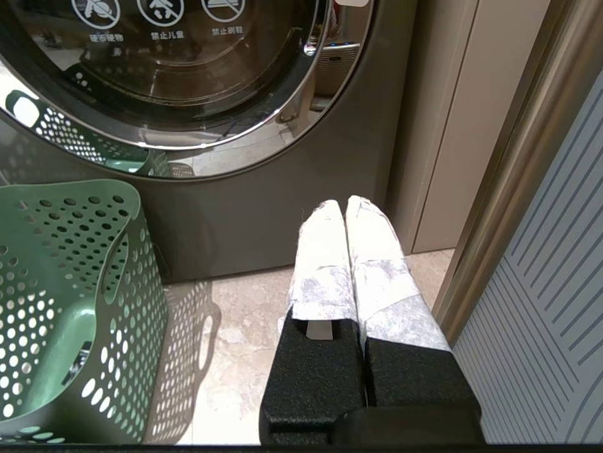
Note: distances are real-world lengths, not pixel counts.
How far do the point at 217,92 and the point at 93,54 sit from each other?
0.159 metres

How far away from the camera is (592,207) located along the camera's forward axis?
0.278 metres

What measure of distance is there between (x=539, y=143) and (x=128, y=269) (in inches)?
20.39

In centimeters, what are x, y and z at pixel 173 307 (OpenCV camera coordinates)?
(-26.7, 16.9, 84.8)

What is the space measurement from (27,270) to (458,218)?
83.4 centimetres

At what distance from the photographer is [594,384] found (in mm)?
296

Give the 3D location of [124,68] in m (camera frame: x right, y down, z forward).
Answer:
(-0.233, -0.207, 0.535)

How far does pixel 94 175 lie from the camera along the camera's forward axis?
644mm

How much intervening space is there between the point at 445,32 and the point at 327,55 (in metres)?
0.174

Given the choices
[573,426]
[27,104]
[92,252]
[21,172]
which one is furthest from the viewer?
[92,252]

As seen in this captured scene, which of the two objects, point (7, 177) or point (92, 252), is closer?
point (7, 177)

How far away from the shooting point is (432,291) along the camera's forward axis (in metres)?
0.862

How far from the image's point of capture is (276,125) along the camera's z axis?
61.5cm

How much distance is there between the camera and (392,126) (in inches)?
27.30

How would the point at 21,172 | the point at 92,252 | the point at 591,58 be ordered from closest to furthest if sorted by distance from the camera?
the point at 591,58, the point at 21,172, the point at 92,252

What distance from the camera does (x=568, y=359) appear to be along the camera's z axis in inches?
12.61

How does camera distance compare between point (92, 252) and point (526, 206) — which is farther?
point (92, 252)

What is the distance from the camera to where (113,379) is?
20.96 inches

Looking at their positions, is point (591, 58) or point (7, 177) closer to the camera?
point (591, 58)

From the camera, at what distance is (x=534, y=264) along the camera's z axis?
35.0cm

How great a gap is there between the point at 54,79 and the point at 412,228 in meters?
0.673

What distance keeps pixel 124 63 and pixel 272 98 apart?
0.653ft

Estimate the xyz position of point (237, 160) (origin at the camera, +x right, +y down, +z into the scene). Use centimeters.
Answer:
(-10.2, -10.5, 64.5)
